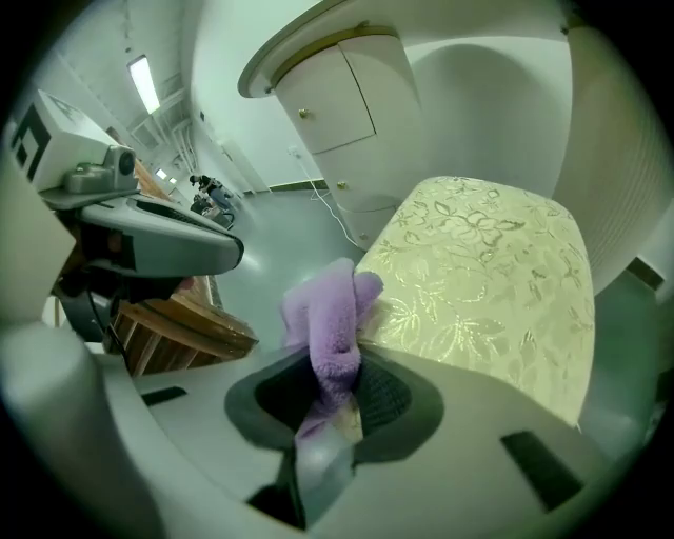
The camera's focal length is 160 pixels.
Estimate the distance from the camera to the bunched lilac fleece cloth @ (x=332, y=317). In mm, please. 91 mm
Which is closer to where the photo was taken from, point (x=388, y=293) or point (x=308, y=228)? Point (x=388, y=293)
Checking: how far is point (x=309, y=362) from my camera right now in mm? 82 mm
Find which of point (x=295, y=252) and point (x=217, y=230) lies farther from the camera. Point (x=295, y=252)
